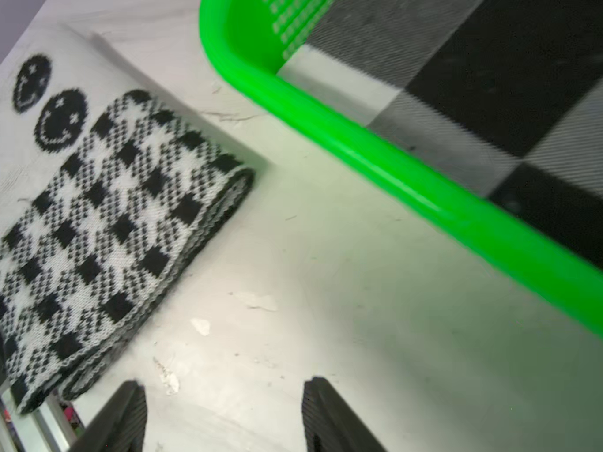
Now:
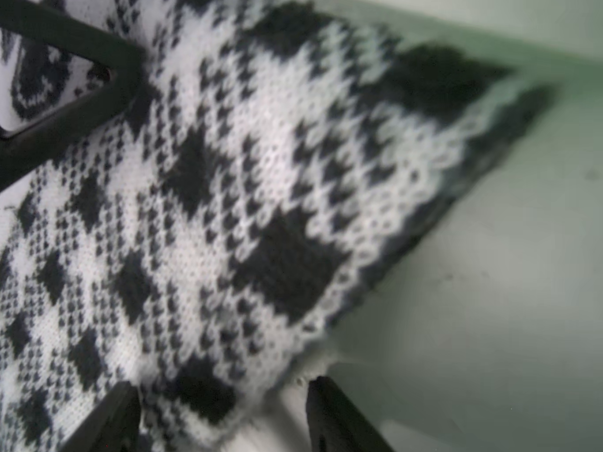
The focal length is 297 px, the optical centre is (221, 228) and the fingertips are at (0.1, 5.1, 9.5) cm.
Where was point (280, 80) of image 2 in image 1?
[188, 156]
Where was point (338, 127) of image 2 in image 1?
[202, 172]
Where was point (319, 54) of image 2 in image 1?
[200, 151]
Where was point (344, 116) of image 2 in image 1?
[204, 169]
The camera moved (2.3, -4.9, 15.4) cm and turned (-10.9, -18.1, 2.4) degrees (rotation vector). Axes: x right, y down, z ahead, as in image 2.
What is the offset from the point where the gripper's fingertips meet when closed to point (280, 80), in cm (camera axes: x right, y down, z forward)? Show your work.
In image 1: (188, 156)
Lens distortion: small, but non-square pixels can throw off triangulation
Estimated depth ~ 8.6 cm
Right of the camera ~ 1.7 cm
Down from the camera ~ -4.0 cm
Offset = (right, down, depth) - fingertips = (1.7, -4.0, 8.6) - (0.1, 5.1, 9.5) = (1.6, -9.1, -0.9) cm
Would closing now pinch that exact spot? no
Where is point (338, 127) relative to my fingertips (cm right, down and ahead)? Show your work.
In image 1: (202, 172)
Lens distortion: small, but non-square pixels can throw off triangulation
Estimated depth ~ 7.7 cm
Right of the camera ~ 3.0 cm
Down from the camera ~ -2.4 cm
Offset = (right, down, depth) - fingertips = (3.0, -2.4, 7.7) - (0.1, 5.1, 9.5) = (2.9, -7.5, -1.8) cm
Would closing now pinch that exact spot? no
